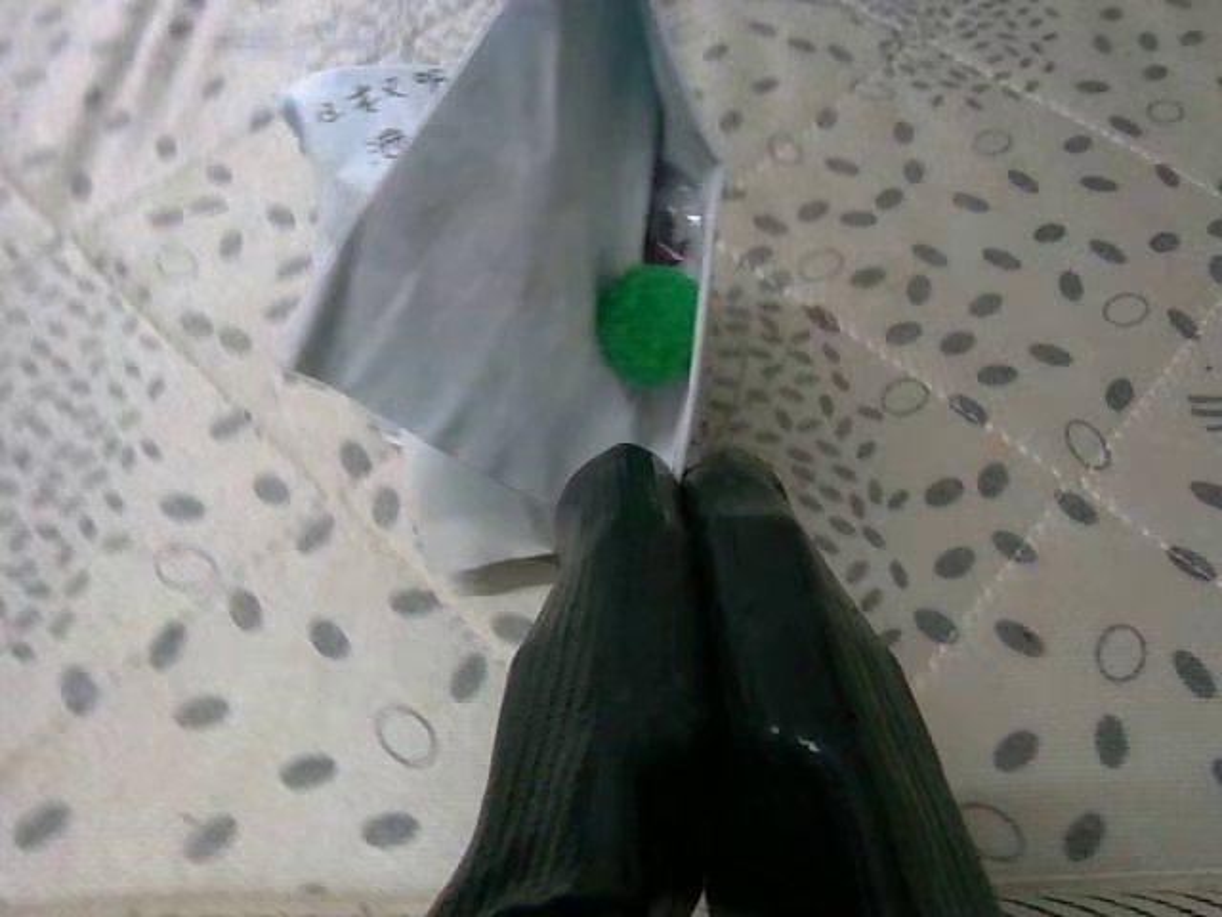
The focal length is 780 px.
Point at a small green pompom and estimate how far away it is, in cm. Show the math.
Location: (646, 310)
Edge pixels: (641, 386), (651, 266)
Size in the image = √((651 - 641)² + (386 - 266)²) = 120 px
Physical size ≈ 2.0 cm
Depth = focal length × physical size / size in the image = 780 × 2.0 / 120 = 13.0 cm
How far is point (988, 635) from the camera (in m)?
0.142
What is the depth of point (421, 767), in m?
0.131
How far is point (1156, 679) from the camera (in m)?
0.139
